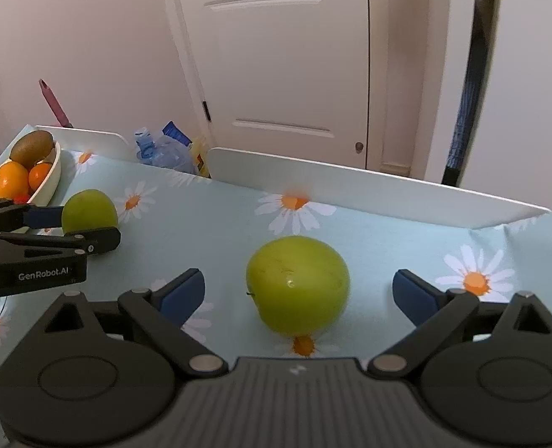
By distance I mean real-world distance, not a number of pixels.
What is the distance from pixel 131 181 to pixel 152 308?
246 millimetres

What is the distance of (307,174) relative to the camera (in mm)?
221

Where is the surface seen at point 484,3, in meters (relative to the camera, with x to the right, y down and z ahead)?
(0.141, -0.148, 0.136)

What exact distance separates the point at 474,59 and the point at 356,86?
931 mm

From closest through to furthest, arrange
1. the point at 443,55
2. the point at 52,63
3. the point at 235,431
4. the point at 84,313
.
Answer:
the point at 235,431, the point at 84,313, the point at 443,55, the point at 52,63

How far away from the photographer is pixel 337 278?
5.94 inches

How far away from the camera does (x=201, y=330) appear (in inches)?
7.26

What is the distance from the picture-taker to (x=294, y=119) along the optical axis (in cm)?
124.1

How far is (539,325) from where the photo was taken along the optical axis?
0.060m

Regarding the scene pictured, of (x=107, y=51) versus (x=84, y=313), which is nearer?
(x=84, y=313)

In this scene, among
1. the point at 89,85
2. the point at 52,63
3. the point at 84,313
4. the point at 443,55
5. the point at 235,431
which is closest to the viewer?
the point at 235,431

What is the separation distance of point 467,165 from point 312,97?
992 mm

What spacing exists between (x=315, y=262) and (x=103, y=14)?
115.9 cm

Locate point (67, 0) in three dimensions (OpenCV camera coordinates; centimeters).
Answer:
(-69.0, -68.6, 62.9)

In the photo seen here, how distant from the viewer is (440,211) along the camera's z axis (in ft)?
0.627

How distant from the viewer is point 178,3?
0.994 metres

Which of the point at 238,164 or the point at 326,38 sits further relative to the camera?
the point at 326,38

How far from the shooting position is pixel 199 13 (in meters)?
1.007

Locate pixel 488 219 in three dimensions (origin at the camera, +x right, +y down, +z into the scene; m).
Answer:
(0.143, 0.000, 0.177)

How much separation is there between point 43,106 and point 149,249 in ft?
2.907

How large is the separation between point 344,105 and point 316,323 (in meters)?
1.093

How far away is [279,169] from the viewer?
229mm

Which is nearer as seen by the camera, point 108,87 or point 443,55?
point 443,55
